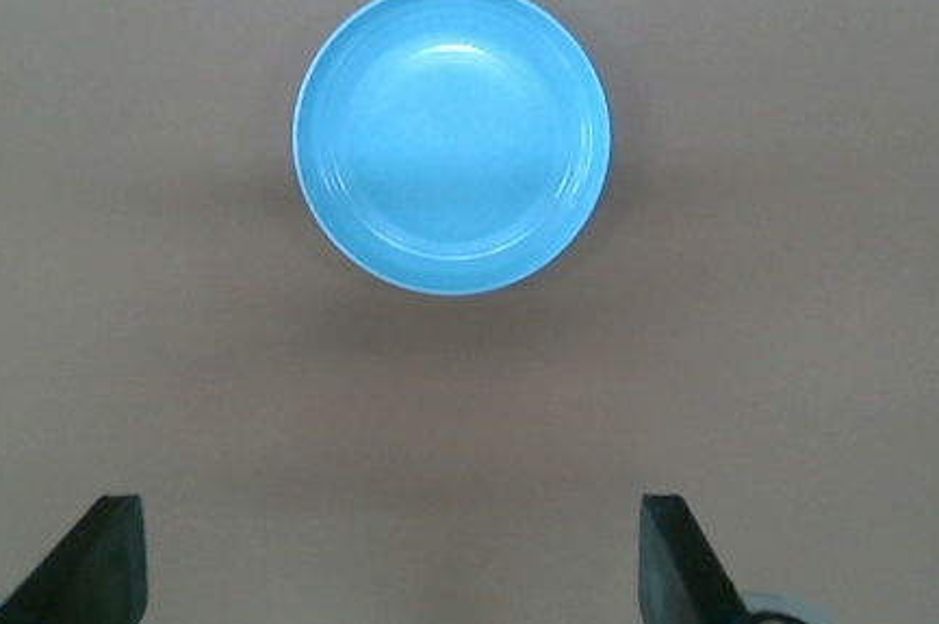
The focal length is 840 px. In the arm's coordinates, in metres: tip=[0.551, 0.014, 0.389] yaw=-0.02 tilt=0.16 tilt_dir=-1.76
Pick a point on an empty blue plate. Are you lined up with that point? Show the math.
Empty blue plate: pixel (452, 137)
Spot straight below the gripper: (447, 142)
Offset right in the image ≈ 0.003 m
Offset up in the image ≈ 0.003 m
Image right, in the arm's axes = (cos(yaw), sin(yaw)) = (cos(-0.02), sin(-0.02)) = (1.000, -0.020)
Image up, in the arm's axes = (-sin(yaw), cos(yaw)) = (0.020, 1.000)
Move = offset right × image right + offset up × image up = 0.003 × (1.000, -0.020) + 0.003 × (0.020, 1.000) = (0.003, 0.003) m
New position = tip + move = (0.551, 0.014) + (0.003, 0.003) = (0.554, 0.017) m
Distance to move = √(0.003² + 0.003²) = 0.004 m
Lined up (within 0.02 m)? 0.004 < 0.02, so yes
